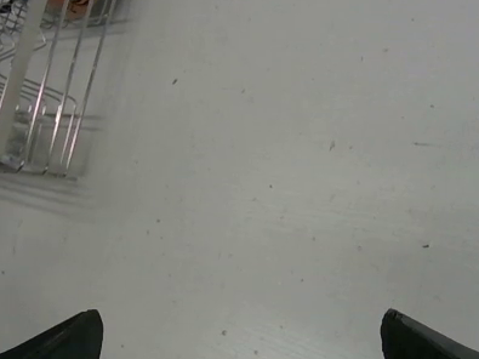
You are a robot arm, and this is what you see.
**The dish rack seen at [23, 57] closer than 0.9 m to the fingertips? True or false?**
True.

